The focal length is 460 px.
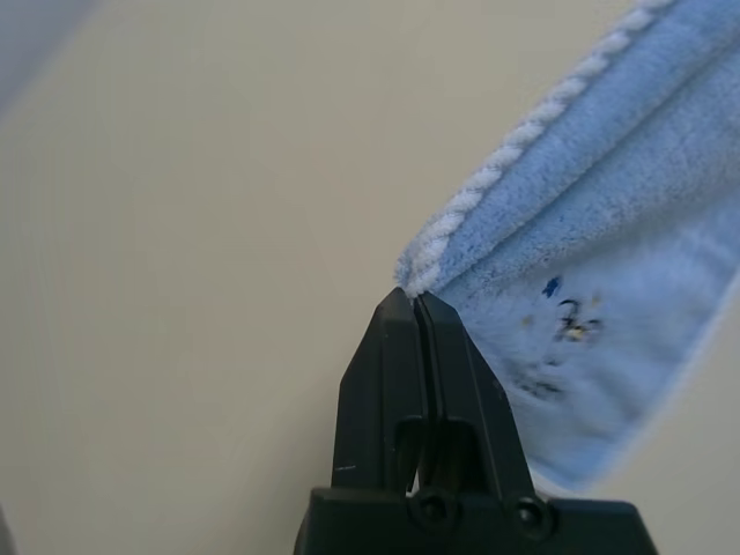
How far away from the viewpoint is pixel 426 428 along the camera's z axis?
0.082 metres

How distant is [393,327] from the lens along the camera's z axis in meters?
0.100

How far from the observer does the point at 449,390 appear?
0.283ft

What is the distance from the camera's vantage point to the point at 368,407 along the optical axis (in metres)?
0.083

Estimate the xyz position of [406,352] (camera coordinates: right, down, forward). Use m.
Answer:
(0.007, 0.015, 0.094)

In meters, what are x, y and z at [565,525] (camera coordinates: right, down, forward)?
(0.026, 0.033, 0.060)

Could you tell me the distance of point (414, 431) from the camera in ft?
0.270

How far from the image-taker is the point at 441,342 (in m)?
0.097

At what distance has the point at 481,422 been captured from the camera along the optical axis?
0.080 meters

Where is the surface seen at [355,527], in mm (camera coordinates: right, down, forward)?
(-2, 31, 57)

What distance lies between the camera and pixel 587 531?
60mm

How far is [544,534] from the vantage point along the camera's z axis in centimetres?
6.0

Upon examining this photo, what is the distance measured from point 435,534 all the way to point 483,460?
0.019 metres
